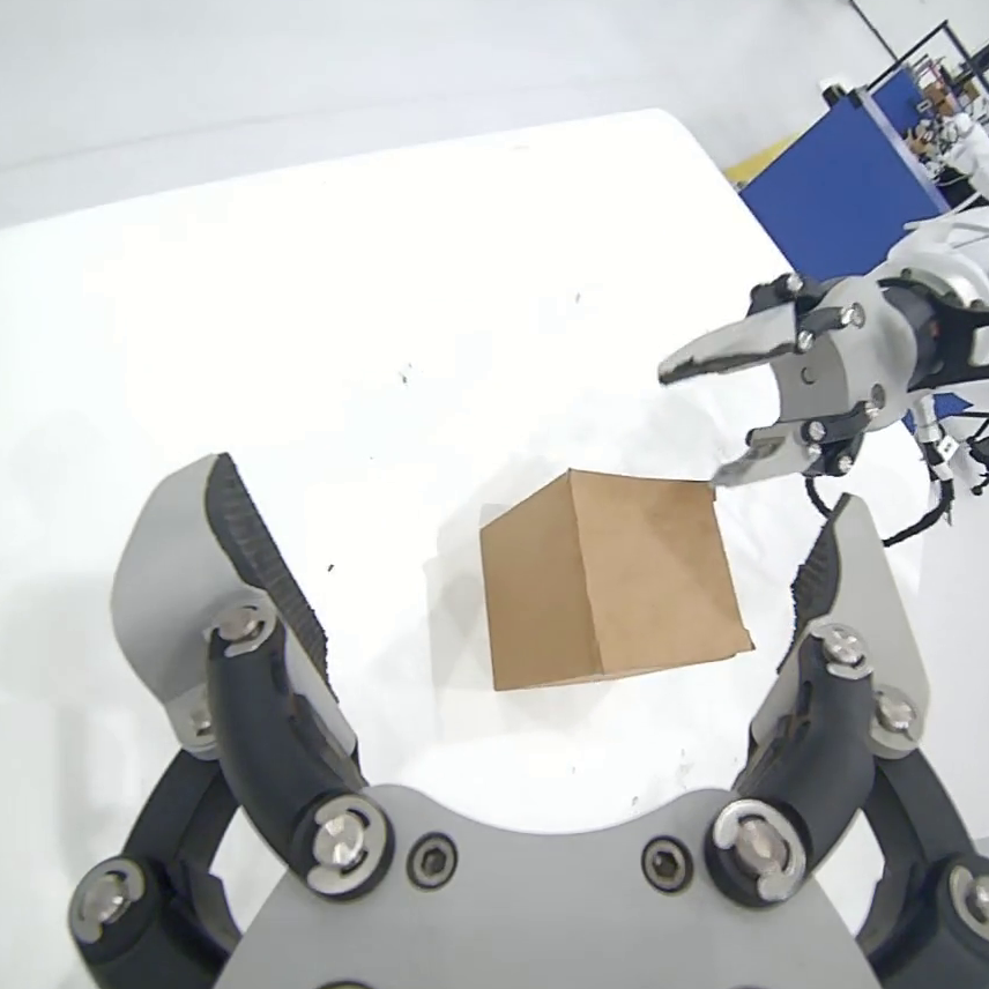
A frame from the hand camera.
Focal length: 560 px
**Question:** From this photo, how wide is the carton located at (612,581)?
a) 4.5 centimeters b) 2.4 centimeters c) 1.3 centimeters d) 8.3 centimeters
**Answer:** d

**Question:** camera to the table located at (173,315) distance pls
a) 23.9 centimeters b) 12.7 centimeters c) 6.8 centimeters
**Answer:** a

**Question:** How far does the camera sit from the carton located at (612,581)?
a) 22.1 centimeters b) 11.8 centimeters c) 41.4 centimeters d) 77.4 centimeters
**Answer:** a

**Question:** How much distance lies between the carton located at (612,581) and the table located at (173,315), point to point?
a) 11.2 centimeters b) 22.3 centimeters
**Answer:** b

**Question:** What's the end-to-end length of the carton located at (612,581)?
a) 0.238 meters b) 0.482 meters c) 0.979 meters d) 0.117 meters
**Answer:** d

